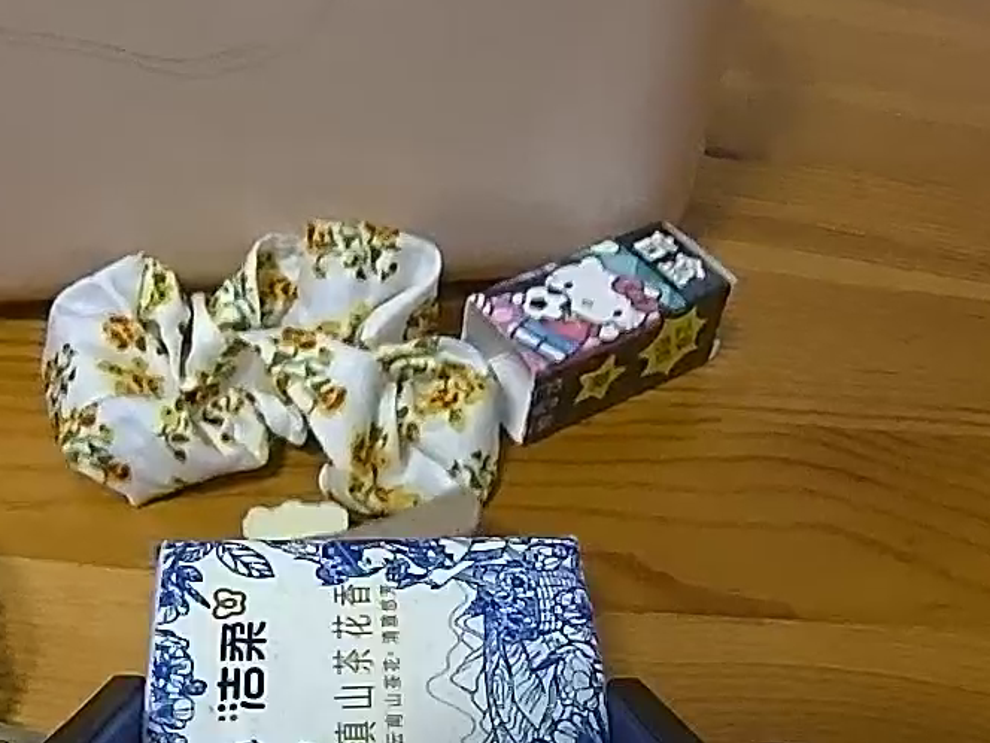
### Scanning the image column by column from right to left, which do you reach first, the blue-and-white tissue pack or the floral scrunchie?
The blue-and-white tissue pack.

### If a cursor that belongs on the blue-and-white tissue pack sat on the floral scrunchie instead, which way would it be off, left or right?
Left.

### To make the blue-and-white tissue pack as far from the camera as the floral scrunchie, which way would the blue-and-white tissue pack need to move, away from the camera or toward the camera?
Away from the camera.

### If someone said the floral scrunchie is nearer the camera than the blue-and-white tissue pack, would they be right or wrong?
Wrong.

